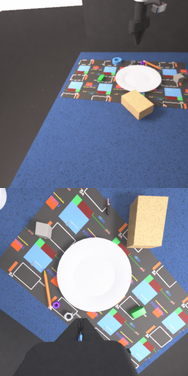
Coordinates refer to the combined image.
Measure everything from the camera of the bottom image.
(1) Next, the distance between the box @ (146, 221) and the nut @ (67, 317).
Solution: 0.347 metres
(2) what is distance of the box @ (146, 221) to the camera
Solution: 0.265 metres
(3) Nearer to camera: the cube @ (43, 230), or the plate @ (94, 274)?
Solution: the cube
